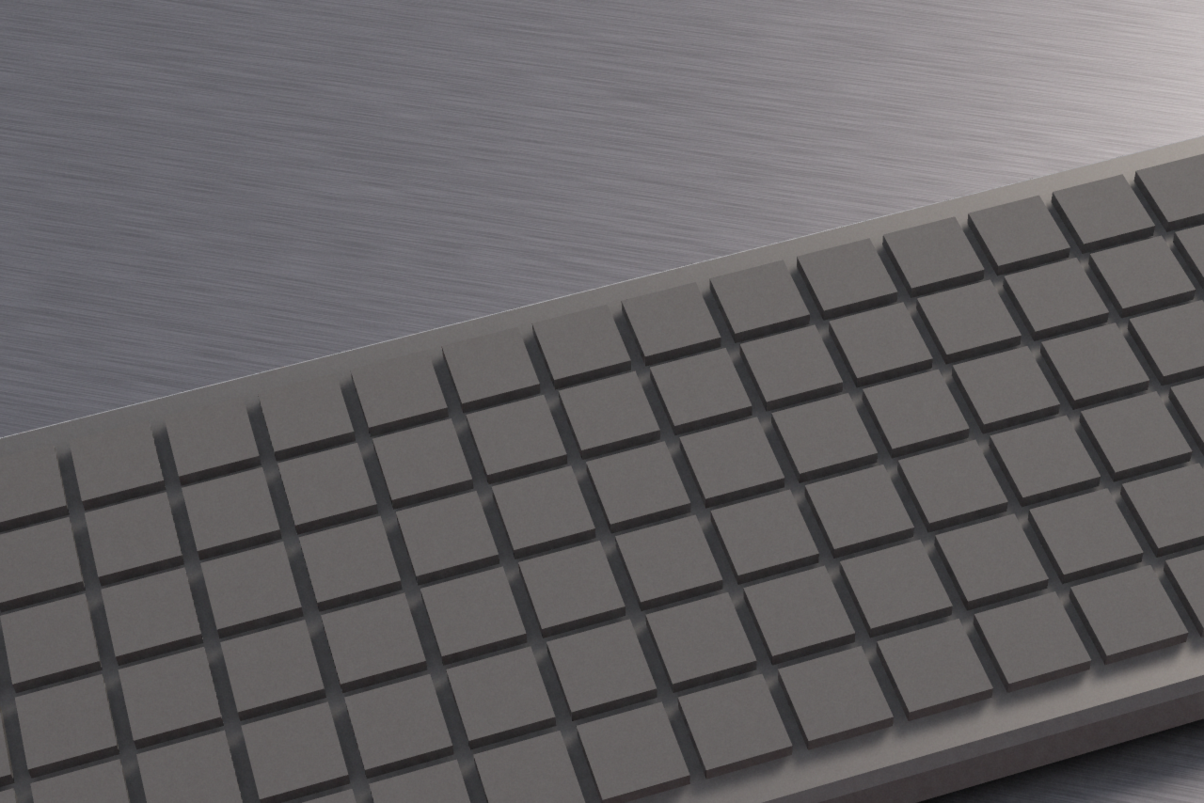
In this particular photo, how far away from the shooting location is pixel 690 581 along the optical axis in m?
0.461

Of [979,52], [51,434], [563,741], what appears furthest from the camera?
[979,52]

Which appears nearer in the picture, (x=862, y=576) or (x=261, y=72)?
(x=862, y=576)

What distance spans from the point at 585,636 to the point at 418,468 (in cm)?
5.2

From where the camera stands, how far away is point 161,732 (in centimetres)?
44.4

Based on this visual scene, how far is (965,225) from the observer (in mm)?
521

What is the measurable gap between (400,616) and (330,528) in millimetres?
27

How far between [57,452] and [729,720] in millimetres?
147

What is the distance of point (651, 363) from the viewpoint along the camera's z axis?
1.638ft

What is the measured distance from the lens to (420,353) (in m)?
0.500

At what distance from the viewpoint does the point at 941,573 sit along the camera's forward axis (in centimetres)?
46.4

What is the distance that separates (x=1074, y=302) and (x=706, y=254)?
8.2 cm

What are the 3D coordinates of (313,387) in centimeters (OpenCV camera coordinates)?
(-5.7, -0.3, 49.5)

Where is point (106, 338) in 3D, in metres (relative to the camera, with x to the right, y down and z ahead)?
(-0.105, -0.013, 0.529)

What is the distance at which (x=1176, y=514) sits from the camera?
467 mm

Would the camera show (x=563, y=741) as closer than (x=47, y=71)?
Yes

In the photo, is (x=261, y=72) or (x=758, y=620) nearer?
(x=758, y=620)

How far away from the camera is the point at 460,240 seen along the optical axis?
0.543 m

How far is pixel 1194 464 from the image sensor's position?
0.474 meters

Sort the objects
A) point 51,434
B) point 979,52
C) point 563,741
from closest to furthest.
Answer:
point 563,741 < point 51,434 < point 979,52

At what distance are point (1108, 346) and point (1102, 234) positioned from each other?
0.101 feet

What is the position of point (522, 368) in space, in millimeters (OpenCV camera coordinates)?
(-16, -7, 496)

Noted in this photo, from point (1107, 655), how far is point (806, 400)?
0.082 meters
